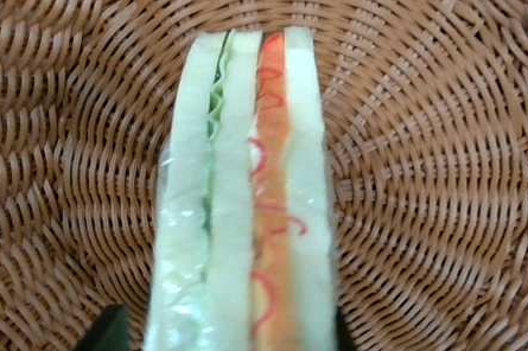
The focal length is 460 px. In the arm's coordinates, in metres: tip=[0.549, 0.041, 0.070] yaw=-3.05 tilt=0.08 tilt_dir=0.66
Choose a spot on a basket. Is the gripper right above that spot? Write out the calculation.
Basket: at (469, 12)
Going straight down, the gripper lands at: (226, 323)
Offset right in the image ≈ 0.098 m
Offset up in the image ≈ 0.111 m
Image right, in the arm's axes = (cos(yaw), sin(yaw)) = (cos(-3.05), sin(-3.05)) = (-0.996, -0.091)
Image up, in the arm's axes = (-sin(yaw), cos(yaw)) = (0.091, -0.996)
Move = offset right × image right + offset up × image up = 0.098 × (-0.996, -0.091) + 0.111 × (0.091, -0.996) = (-0.088, -0.119) m
New position = tip + move = (0.549, 0.041) + (-0.088, -0.119) = (0.461, -0.078) m
Length of the move = √((-0.088)² + (-0.119)²) = 0.148 m
Lined up (within 0.02 m)? 0.148 ≥ 0.02, so no
